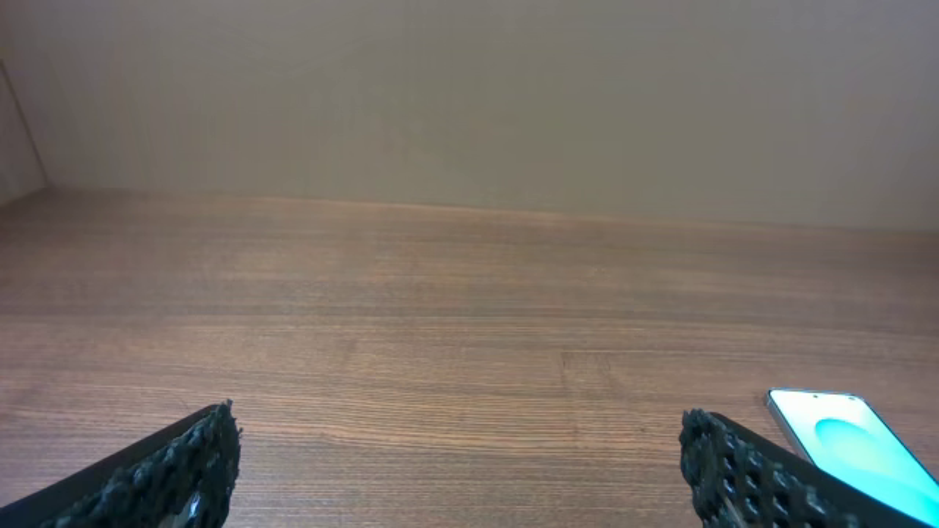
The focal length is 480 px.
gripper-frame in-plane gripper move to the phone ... right: 24.7 centimetres; down: 16.8 centimetres
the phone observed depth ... 31.7 centimetres
